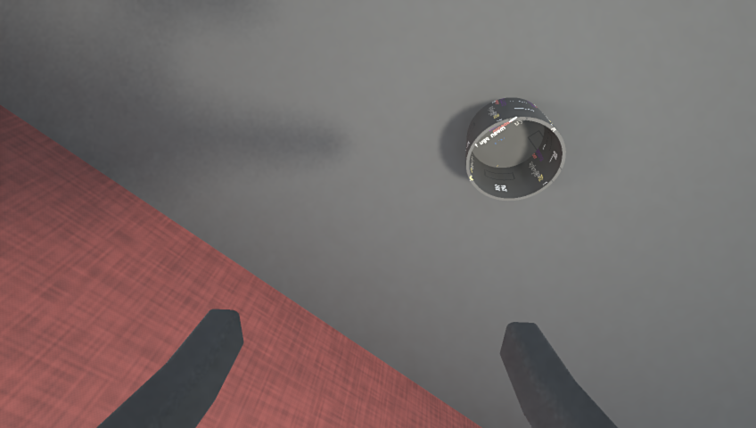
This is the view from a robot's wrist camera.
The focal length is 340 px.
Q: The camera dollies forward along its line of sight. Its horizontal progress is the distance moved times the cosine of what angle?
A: Approx. 52°
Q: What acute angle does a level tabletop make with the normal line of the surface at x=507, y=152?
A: Approx. 90°
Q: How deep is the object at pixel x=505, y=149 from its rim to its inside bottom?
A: Approx. 4.7 centimetres
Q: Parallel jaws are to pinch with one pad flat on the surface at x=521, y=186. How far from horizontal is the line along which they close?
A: Approx. 2°
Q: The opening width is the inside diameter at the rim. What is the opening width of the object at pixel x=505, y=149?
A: Approx. 6.8 centimetres
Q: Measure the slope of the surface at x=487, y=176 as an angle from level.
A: Approx. 86°
